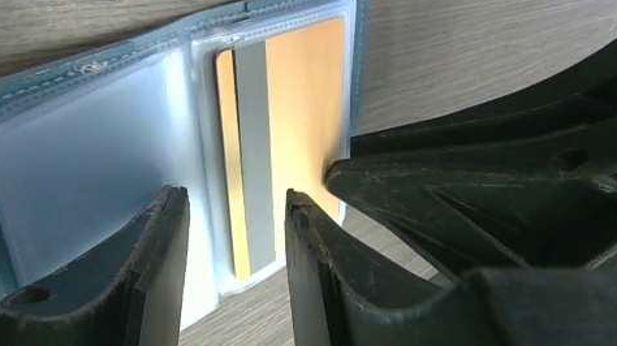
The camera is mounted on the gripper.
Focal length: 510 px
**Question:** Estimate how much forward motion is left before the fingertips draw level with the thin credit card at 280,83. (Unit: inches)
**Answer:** About 1.5 in, forward only.

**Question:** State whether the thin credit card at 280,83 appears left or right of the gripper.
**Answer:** Right!

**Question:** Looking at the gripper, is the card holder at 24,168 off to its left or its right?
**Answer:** Confirmed: left.

